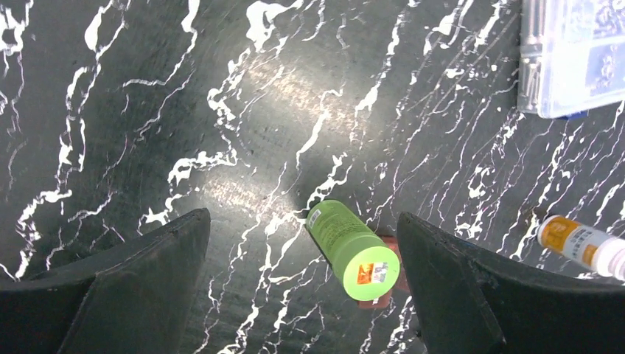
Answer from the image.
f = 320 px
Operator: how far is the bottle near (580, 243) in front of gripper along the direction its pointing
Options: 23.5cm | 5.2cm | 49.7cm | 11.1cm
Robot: 11.1cm
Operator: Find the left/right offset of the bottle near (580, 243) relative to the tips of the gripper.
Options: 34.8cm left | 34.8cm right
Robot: 34.8cm right
